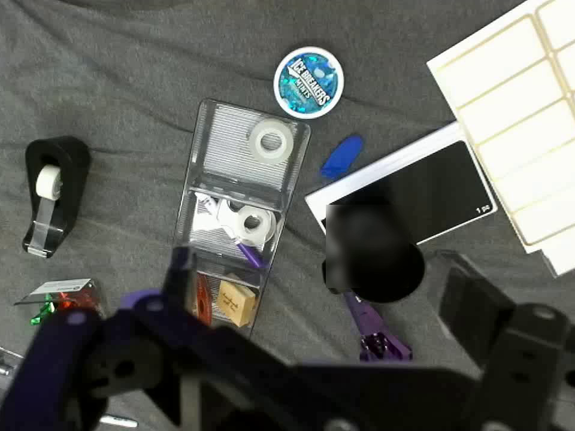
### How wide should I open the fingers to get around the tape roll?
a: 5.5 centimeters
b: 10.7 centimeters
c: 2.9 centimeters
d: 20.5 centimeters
a

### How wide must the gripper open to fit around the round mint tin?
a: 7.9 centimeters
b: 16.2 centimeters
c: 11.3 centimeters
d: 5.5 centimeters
a

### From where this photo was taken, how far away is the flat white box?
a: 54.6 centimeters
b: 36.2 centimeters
a

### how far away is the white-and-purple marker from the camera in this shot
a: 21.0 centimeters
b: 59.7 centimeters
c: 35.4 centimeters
b

